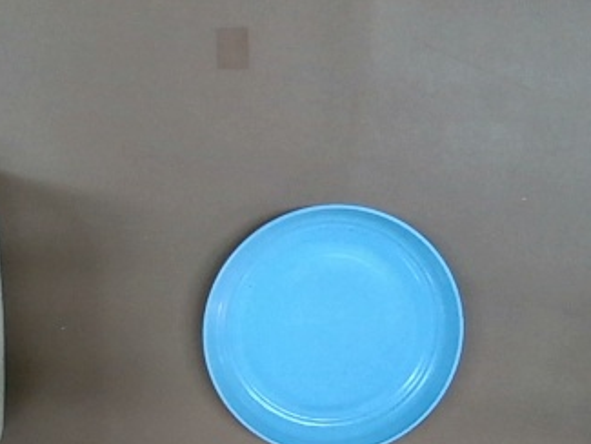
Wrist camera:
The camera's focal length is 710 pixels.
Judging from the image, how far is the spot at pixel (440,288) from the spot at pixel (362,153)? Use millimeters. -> Just about 119 mm.
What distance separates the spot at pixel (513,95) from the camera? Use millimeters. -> 560 mm.
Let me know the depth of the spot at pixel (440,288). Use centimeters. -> 55.2 cm, roughly.
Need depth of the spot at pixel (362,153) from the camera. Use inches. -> The camera is 21.7 in from the spot at pixel (362,153).
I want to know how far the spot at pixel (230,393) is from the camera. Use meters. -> Roughly 0.541 m.
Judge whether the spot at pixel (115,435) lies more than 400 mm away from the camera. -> Yes
